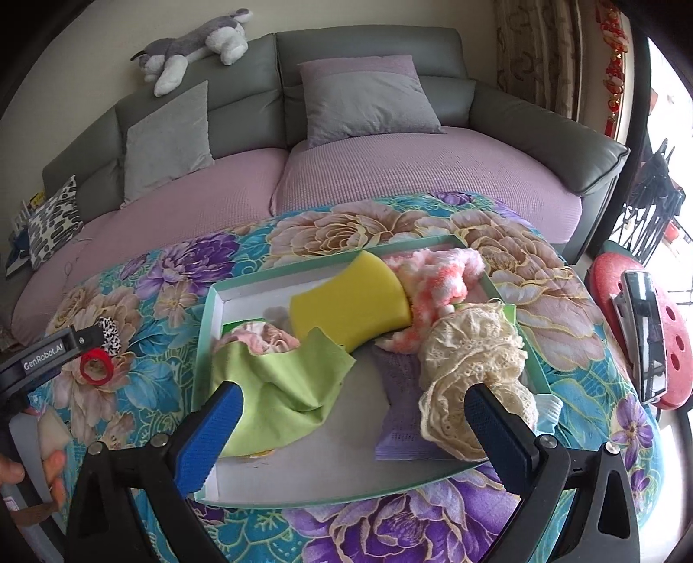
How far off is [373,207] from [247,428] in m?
0.345

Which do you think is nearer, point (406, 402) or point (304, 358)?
point (406, 402)

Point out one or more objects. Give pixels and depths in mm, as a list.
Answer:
- green cloth (282, 381): 179 mm
- purple cloth (399, 416): 174 mm
- tray (208, 312): 255 mm
- sponge (351, 308): 211 mm

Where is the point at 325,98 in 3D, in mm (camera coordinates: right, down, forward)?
(-74, -594, 591)

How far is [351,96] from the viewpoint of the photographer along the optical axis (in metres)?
0.586

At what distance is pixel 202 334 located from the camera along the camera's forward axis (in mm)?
234

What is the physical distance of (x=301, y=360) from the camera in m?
0.201

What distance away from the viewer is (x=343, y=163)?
52.1 cm

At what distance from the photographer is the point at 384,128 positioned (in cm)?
62.6

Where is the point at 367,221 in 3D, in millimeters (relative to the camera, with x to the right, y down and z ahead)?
(22, -119, 364)

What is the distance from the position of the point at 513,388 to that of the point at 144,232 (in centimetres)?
70.1

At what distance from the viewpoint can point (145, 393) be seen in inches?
8.66

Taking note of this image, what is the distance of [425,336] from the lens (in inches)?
7.66

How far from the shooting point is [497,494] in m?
0.142

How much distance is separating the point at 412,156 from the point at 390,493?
0.600m

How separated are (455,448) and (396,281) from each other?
12.9 centimetres

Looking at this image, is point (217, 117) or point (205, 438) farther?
point (217, 117)

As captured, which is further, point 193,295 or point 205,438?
point 193,295
